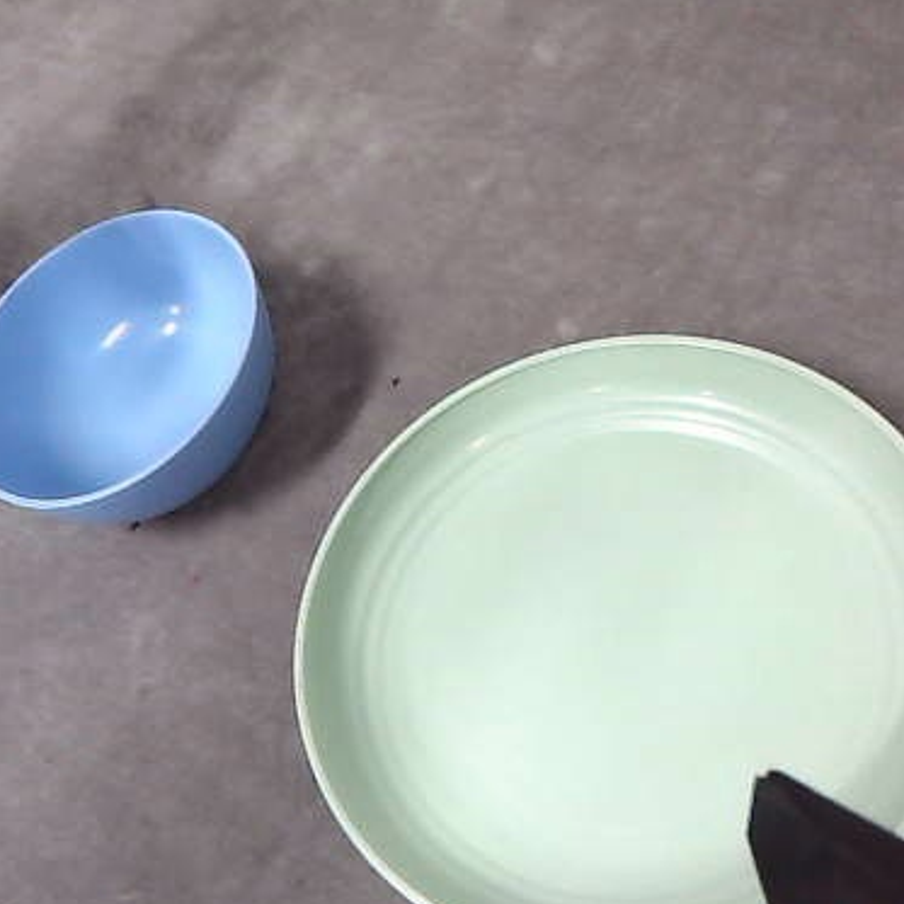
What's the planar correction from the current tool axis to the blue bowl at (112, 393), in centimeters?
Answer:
10.2 centimeters left and 3.6 centimeters down.
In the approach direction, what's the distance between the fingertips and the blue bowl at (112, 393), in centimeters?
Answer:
35.8 centimeters.
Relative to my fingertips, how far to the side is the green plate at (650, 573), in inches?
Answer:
3.7 inches right.
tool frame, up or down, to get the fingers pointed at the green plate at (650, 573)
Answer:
Down.
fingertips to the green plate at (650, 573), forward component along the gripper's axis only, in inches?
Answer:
8.5 inches.
